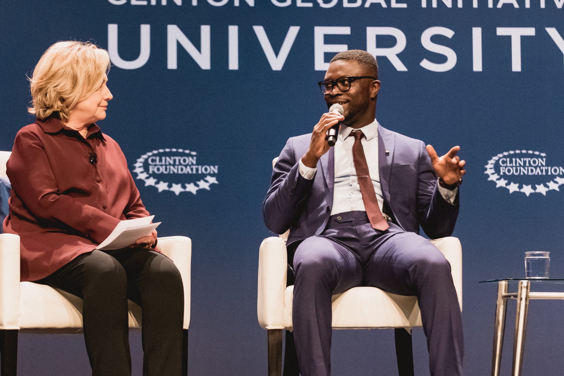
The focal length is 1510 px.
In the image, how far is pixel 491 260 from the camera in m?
7.54

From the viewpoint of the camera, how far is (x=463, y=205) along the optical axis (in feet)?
25.0

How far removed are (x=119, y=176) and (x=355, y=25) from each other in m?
3.03

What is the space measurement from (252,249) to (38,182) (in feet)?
10.1

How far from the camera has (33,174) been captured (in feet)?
14.8

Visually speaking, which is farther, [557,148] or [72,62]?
[557,148]

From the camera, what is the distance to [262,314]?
15.7 ft

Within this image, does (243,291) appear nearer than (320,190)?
No

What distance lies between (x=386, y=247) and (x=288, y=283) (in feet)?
1.15

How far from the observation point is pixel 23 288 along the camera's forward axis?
14.3ft

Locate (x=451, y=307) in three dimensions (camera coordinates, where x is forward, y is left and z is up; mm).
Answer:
(4361, -489, -345)

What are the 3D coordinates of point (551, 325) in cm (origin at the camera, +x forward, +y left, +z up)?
(750, -133, -68)

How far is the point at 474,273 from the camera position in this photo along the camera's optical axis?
753 centimetres

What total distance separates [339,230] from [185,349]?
2.48ft

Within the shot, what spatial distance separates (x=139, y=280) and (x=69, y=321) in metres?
0.25

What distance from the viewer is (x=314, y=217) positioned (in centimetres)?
519

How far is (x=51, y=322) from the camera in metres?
4.38

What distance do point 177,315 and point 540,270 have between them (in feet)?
4.96

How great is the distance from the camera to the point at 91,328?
4074 millimetres

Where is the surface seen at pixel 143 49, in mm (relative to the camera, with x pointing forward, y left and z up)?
(7580, 696, 696)

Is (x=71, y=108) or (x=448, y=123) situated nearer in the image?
(x=71, y=108)
